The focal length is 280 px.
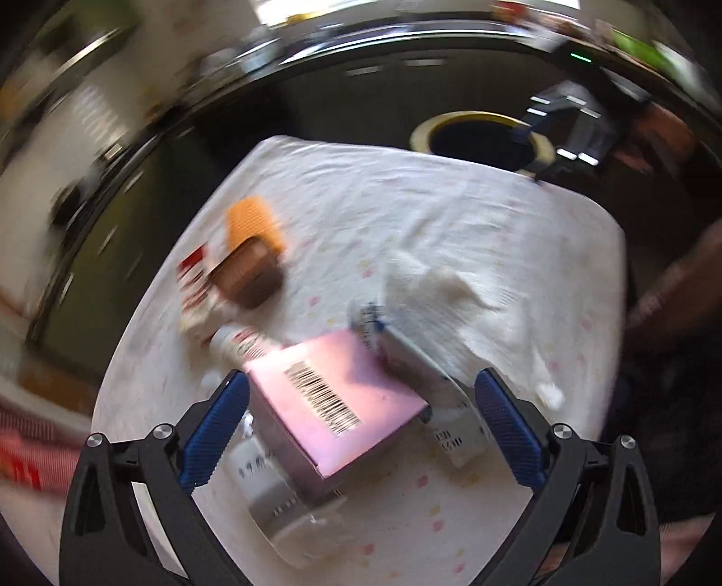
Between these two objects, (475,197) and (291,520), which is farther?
(475,197)

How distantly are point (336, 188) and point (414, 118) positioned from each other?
61.6 centimetres

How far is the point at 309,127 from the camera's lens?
2.877 ft

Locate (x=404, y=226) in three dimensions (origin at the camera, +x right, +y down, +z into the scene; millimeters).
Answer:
(45, -71, 270)

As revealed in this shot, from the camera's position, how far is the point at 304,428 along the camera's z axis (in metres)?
0.12

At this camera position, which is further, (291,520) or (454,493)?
(454,493)

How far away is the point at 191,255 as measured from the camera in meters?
0.30

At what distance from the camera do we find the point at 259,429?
0.15m

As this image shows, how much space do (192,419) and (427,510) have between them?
16.6 cm

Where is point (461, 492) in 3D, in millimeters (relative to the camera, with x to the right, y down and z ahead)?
(71, 135, 147)

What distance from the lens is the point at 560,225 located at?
0.22m

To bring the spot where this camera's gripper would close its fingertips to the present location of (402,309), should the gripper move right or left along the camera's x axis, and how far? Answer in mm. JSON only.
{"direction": "right", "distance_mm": 29}

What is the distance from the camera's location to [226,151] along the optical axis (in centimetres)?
108.5

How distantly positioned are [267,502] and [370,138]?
100.2cm

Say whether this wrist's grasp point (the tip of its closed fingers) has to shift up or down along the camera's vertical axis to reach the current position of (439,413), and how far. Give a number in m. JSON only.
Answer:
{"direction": "down", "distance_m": 0.036}

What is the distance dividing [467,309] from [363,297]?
0.10 meters

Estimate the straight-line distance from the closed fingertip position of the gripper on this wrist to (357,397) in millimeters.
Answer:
19

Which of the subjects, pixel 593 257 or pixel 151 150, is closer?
pixel 593 257

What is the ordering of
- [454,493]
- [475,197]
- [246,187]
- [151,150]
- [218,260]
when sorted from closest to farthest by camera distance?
[454,493], [475,197], [218,260], [246,187], [151,150]

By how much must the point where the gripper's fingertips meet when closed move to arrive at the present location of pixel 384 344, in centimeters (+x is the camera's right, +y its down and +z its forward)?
(1.5, -0.7, 3.0)

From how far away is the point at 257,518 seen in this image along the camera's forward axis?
12.4 centimetres

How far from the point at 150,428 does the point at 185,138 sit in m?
1.39

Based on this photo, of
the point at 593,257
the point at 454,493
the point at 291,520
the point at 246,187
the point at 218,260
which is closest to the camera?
the point at 291,520

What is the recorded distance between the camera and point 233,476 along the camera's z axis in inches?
5.60

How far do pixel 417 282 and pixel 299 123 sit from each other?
965 mm

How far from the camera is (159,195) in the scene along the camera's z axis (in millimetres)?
1138

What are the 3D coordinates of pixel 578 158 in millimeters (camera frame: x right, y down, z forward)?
(186, -118, 158)
